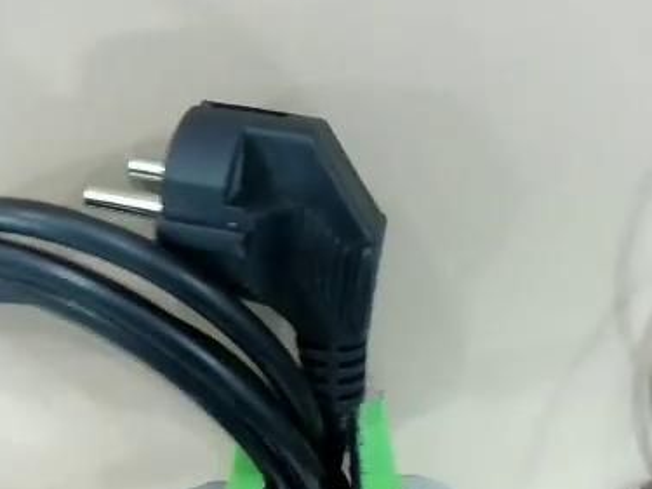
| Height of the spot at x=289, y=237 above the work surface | 1.2 in |
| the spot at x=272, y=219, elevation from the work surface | 1.2 in |
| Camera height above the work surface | 5.3 in |
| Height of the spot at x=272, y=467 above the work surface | 1.4 in |
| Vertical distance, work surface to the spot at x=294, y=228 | 1.2 in |
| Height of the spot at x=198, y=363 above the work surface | 1.3 in |
